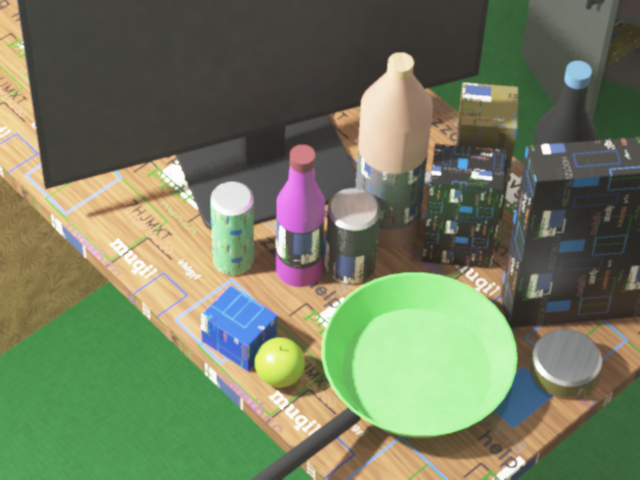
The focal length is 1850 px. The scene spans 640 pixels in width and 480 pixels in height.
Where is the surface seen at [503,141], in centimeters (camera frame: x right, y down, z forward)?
(23.1, -12.4, 233.5)

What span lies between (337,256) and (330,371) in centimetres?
16.4

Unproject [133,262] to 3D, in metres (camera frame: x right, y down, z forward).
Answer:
(-0.242, 0.029, 2.402)

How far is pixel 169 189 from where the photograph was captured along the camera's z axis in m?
2.477

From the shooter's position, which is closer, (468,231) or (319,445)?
(319,445)

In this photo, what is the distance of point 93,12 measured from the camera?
214.9 centimetres

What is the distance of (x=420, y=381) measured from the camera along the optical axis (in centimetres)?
229.8

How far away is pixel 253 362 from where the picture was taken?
2.303 m

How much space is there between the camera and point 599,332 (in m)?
2.355

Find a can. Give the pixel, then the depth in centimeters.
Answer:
(232,228), 231.0 centimeters

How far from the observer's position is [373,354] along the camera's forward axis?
232.0 cm

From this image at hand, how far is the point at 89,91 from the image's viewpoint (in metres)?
2.251

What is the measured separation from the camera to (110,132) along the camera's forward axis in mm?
2323

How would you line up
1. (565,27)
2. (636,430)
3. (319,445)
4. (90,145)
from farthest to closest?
(565,27)
(636,430)
(90,145)
(319,445)

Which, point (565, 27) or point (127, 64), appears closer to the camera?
point (127, 64)

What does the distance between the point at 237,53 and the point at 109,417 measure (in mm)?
1232

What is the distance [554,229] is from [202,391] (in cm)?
133.0

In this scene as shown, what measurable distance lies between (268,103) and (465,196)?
0.954 ft
